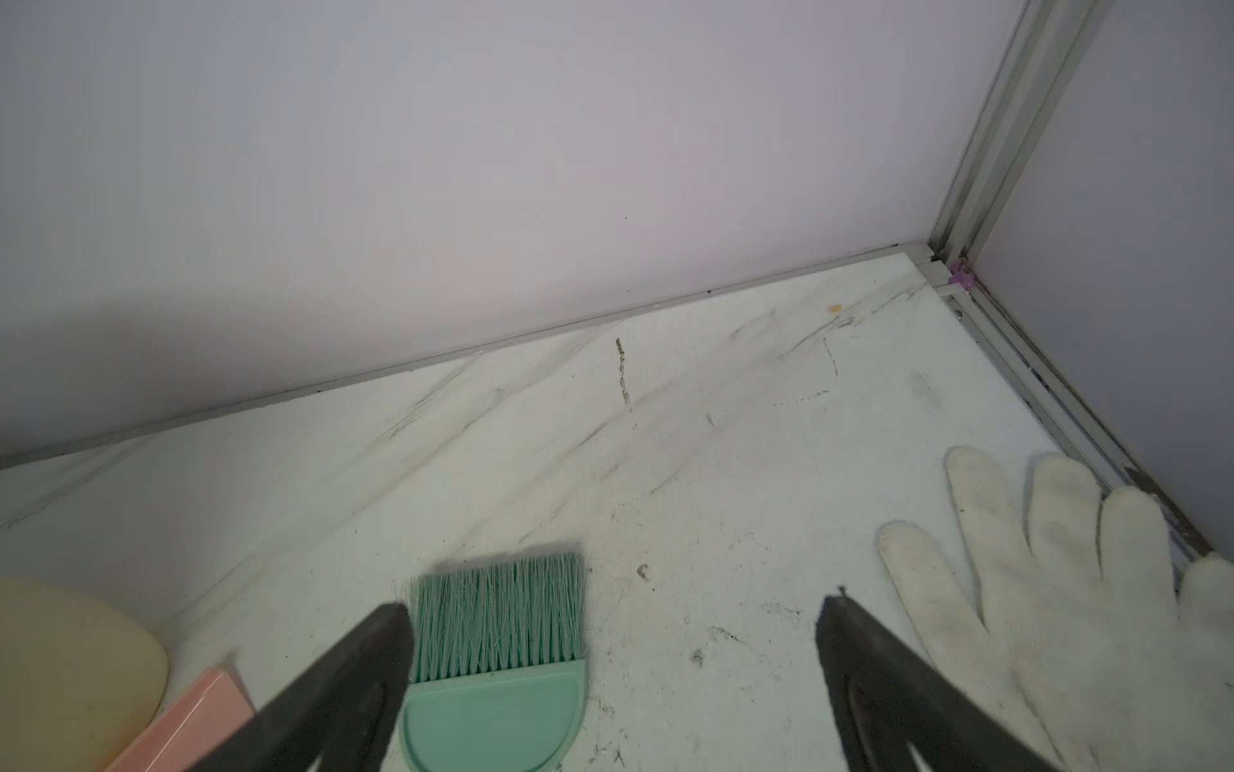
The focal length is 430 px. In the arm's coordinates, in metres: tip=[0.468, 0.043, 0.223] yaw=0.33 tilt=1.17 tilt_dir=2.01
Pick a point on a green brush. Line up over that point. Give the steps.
Green brush: at (495, 703)
Spot straight below the gripper: (689, 702)
Offset right in the picture ≈ -0.119 m
Offset up in the picture ≈ 0.001 m
Picture right, in the arm's axes = (cos(yaw), sin(yaw)) = (cos(0.33), sin(0.33)) = (0.946, 0.324)
Picture up, in the arm's axes = (-sin(yaw), cos(yaw)) = (-0.324, 0.946)
Move = offset right * picture right + offset up * picture up = -0.119 * (0.946, 0.324) + 0.001 * (-0.324, 0.946) = (-0.113, -0.038) m
New position = tip + move = (0.468, 0.043) + (-0.113, -0.038) = (0.355, 0.005) m
Length of the move = sqrt((-0.113)^2 + (-0.038)^2) = 0.119 m
Lined up to begin with (within 0.02 m)? 0.119 >= 0.02, so no
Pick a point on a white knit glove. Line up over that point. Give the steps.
White knit glove: at (1094, 663)
Spot straight below the gripper: (689, 702)
Offset right in the picture ≈ 0.204 m
Offset up in the picture ≈ 0.010 m
Picture right, in the arm's axes = (cos(yaw), sin(yaw)) = (cos(0.33), sin(0.33)) = (0.946, 0.324)
Picture up, in the arm's axes = (-sin(yaw), cos(yaw)) = (-0.324, 0.946)
Move = offset right * picture right + offset up * picture up = 0.204 * (0.946, 0.324) + 0.010 * (-0.324, 0.946) = (0.190, 0.076) m
New position = tip + move = (0.468, 0.043) + (0.190, 0.076) = (0.658, 0.119) m
Length of the move = sqrt(0.190^2 + 0.076^2) = 0.205 m
Lined up to begin with (within 0.02 m)? 0.205 >= 0.02, so no
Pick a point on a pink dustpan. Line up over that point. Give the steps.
Pink dustpan: at (212, 709)
Spot straight below the gripper: (689, 702)
Offset right in the picture ≈ -0.331 m
Offset up in the picture ≈ 0.001 m
Picture right, in the arm's axes = (cos(yaw), sin(yaw)) = (cos(0.33), sin(0.33)) = (0.946, 0.324)
Picture up, in the arm's axes = (-sin(yaw), cos(yaw)) = (-0.324, 0.946)
Move = offset right * picture right + offset up * picture up = -0.331 * (0.946, 0.324) + 0.001 * (-0.324, 0.946) = (-0.313, -0.106) m
New position = tip + move = (0.468, 0.043) + (-0.313, -0.106) = (0.155, -0.063) m
Length of the move = sqrt((-0.313)^2 + (-0.106)^2) = 0.330 m
Lined up to begin with (within 0.02 m)? 0.330 >= 0.02, so no
